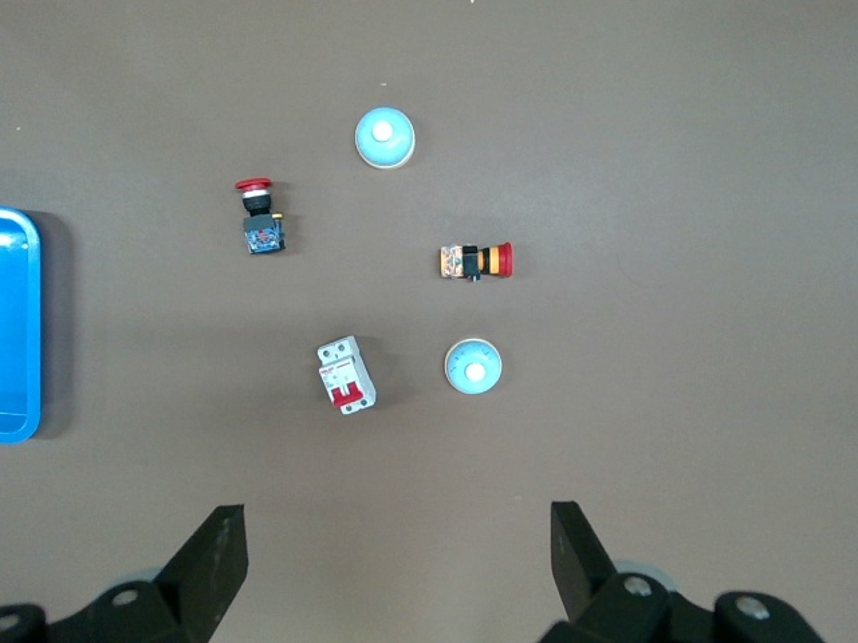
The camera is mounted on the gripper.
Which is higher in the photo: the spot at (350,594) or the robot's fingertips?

The robot's fingertips are higher in the photo.

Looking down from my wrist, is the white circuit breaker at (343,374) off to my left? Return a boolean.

true

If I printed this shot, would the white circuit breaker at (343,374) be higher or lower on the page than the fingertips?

In the shot, the white circuit breaker at (343,374) appears higher than the fingertips.

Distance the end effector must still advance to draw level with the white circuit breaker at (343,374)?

15in or so.

